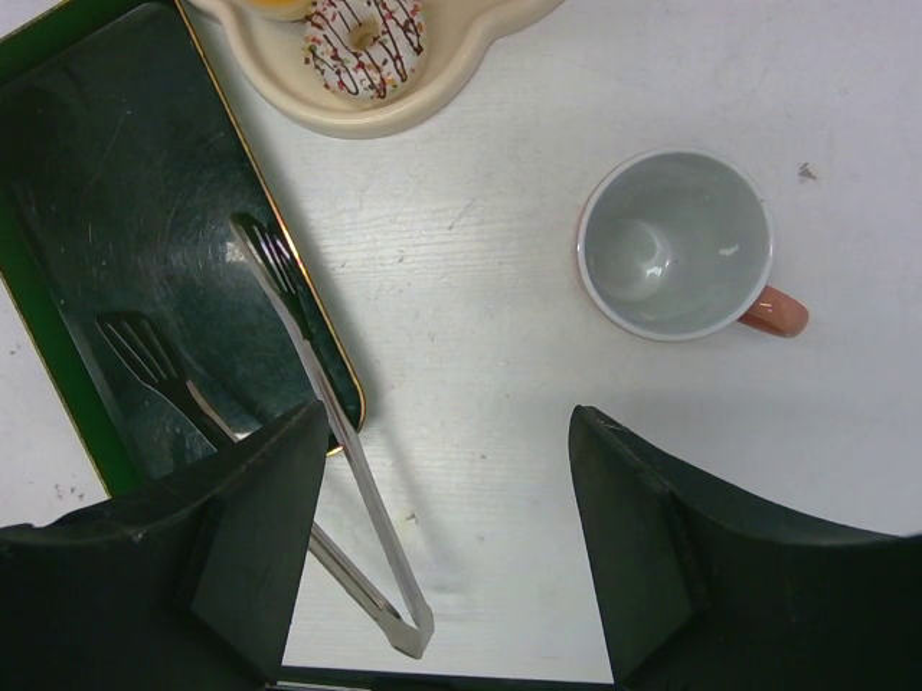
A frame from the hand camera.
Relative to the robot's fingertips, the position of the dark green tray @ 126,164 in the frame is higher.
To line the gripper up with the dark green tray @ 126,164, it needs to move 21 cm left.
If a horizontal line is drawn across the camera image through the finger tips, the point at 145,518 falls below it.
